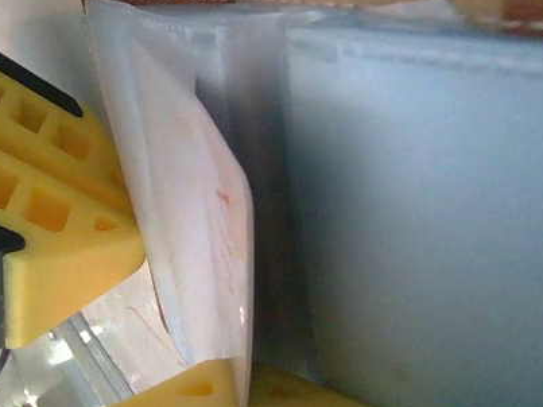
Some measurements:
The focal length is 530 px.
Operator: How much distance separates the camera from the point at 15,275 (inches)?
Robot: I'd estimate 4.1 in.
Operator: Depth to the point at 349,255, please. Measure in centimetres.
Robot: Roughly 7.9 cm from the viewpoint.
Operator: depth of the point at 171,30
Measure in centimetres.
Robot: Its depth is about 7.8 cm.
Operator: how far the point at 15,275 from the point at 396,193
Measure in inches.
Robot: approx 3.0 in
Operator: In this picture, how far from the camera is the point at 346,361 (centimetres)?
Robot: 9.1 cm from the camera.
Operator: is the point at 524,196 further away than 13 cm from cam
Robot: No
